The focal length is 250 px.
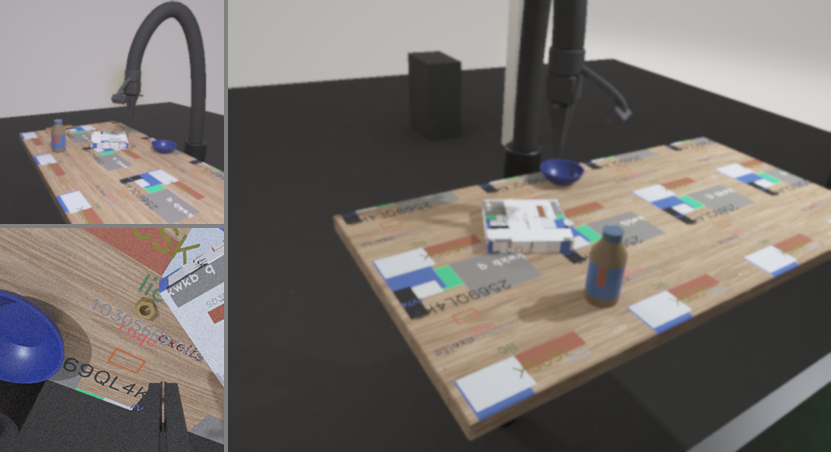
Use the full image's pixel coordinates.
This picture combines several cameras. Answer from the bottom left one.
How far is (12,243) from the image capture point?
8.31 inches

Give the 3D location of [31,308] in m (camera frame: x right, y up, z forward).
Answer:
(-0.058, 0.023, 0.204)

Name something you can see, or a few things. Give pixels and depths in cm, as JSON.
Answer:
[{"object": "bowl", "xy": [3, 334], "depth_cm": 26.0}, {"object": "nut", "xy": [143, 313], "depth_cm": 22.1}]

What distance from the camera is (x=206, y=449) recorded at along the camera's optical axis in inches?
76.25

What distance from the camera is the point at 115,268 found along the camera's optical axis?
0.207 meters

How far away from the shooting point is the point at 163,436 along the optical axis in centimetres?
190.0

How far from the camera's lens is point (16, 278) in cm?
22.7

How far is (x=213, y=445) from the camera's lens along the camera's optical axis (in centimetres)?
188.9

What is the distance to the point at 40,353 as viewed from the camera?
26.1 cm

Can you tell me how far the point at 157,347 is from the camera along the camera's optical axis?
0.245 m
